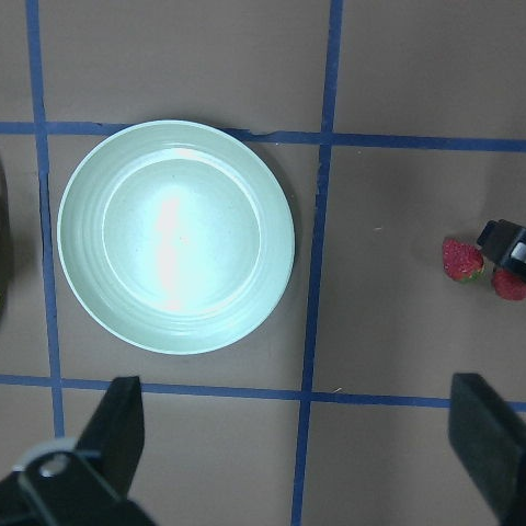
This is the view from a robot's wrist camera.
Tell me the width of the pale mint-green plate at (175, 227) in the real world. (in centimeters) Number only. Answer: 19.2
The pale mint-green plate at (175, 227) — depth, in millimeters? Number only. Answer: 435
